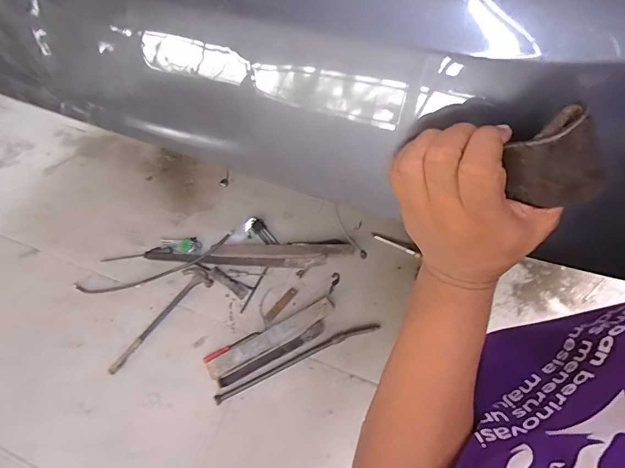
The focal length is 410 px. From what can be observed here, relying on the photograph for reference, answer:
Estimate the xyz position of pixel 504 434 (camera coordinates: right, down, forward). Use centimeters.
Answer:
(13.6, 14.2, 28.6)

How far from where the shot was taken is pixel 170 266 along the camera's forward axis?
1.541 meters

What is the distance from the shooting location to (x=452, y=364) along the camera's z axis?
0.302 m

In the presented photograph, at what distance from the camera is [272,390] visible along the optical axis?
1279 mm

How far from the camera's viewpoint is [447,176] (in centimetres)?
26.0

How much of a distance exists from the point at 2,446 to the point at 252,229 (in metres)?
1.036

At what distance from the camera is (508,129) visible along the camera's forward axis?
0.255 m

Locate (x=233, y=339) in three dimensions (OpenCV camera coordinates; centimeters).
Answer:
(-27.1, 36.3, 138.8)

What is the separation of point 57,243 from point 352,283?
1.182m

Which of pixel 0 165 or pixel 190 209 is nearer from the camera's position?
pixel 190 209

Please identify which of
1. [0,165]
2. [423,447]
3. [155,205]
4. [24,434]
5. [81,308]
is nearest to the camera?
[423,447]

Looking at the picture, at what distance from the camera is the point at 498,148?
9.60 inches

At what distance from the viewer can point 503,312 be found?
1.407 m

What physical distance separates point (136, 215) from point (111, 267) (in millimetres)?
229

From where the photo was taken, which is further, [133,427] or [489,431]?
[133,427]

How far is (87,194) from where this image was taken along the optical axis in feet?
5.693

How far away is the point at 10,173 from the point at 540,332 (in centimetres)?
216.3

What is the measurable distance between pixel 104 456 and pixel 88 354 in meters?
0.346

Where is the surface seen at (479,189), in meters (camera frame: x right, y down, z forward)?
(0.102, -0.027, 0.248)

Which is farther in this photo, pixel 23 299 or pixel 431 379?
pixel 23 299

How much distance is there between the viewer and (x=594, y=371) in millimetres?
285

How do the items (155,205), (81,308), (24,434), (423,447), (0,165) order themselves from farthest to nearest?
1. (0,165)
2. (155,205)
3. (81,308)
4. (24,434)
5. (423,447)

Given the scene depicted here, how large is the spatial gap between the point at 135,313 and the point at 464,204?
4.704 ft
